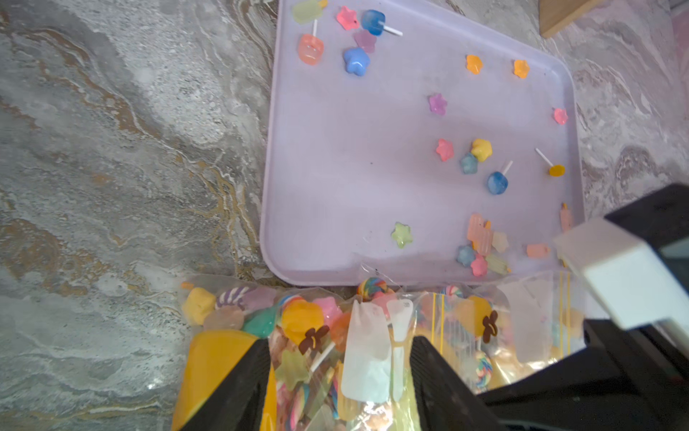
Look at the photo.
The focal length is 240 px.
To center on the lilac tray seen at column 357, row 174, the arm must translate right.
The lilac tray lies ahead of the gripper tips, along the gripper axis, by 0.145 m.
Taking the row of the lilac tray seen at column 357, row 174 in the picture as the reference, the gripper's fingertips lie below it.
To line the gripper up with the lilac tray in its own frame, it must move 0.018 m up.
